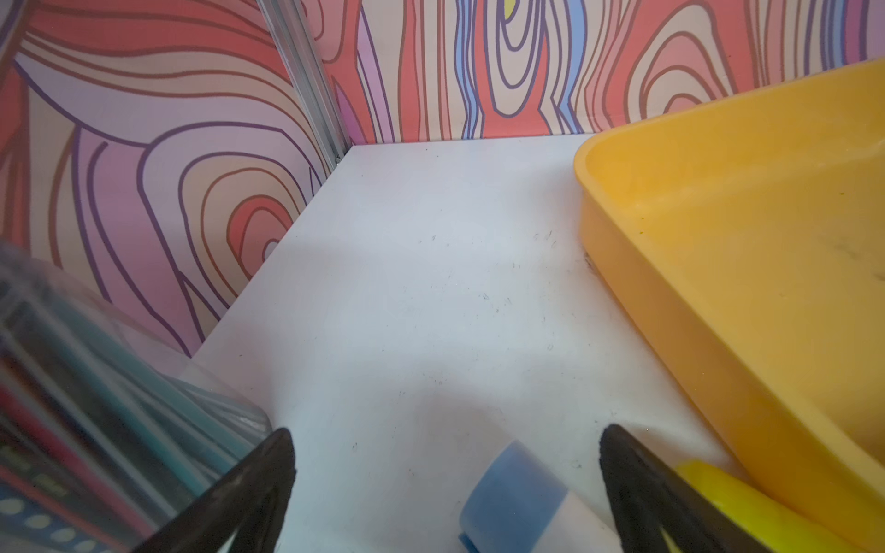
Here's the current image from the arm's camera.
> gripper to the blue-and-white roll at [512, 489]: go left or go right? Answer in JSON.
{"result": "right"}
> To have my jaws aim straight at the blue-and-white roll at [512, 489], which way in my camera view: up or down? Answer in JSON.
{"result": "down"}
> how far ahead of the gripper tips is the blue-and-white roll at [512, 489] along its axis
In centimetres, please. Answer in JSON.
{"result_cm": 1.4}
